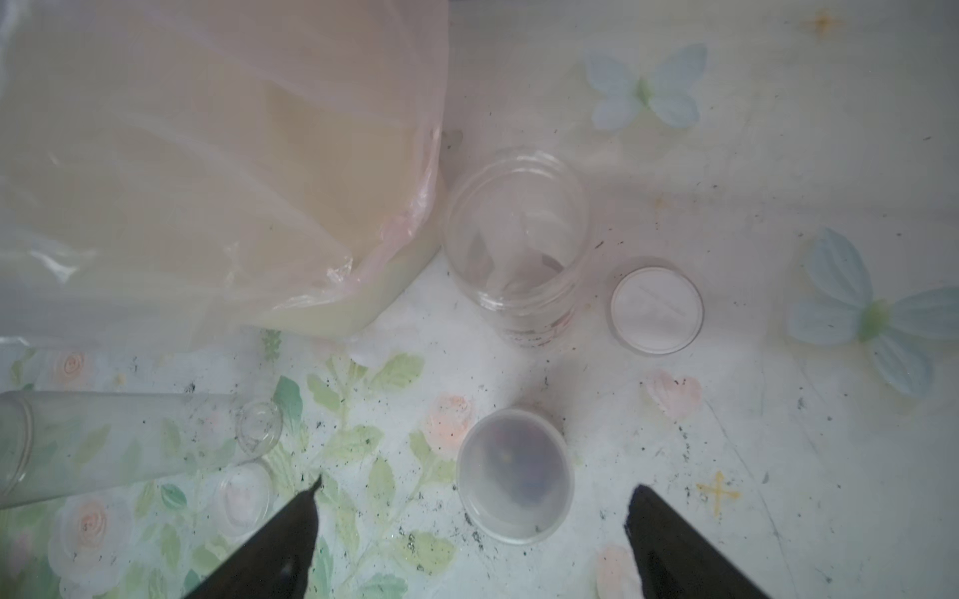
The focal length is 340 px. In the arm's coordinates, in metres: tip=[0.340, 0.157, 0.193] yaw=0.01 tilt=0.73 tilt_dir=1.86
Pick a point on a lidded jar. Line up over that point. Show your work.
Lidded jar: pixel (516, 473)
Where the gripper would land: (505, 463)
Gap right in the picture ≈ 0.005 m
Gap up in the picture ≈ -0.004 m
Picture right, in the arm's axes = (cos(yaw), sin(yaw)) = (cos(0.01), sin(0.01)) = (1.000, 0.010)
Picture up, in the arm's axes = (-sin(yaw), cos(yaw)) = (-0.010, 1.000)
Move = gap right × picture right + gap up × picture up = 0.005 × (1.000, 0.010) + (-0.004) × (-0.010, 1.000) = (0.005, -0.004) m
Goal = tip + move = (0.340, 0.157) + (0.005, -0.004) = (0.345, 0.153) m
Length of the move = √(0.005² + (-0.004)²) = 0.006 m
Already lined up (within 0.02 m)? 0.006 < 0.02, so yes
